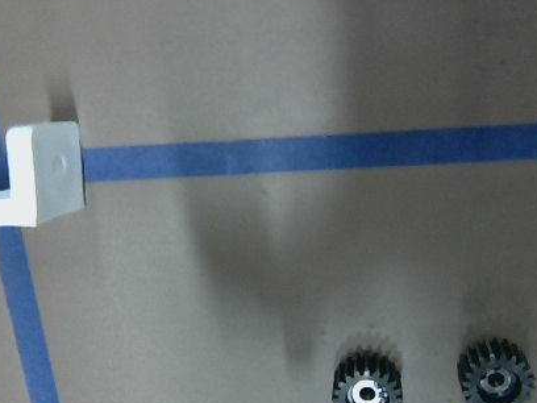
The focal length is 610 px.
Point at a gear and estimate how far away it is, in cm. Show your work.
Position in the image: (495, 373)
Endpoints: (464, 390), (528, 363)
Span in the image = √((528 − 464)² + (390 − 363)²) = 69 px
Physical span ≈ 2.2 cm
Depth = focal length × physical span / span in the image = 610 × 2.2 / 69 = 19.4 cm
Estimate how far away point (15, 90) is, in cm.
18.5
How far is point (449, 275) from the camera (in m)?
0.20
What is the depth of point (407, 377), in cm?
20.8
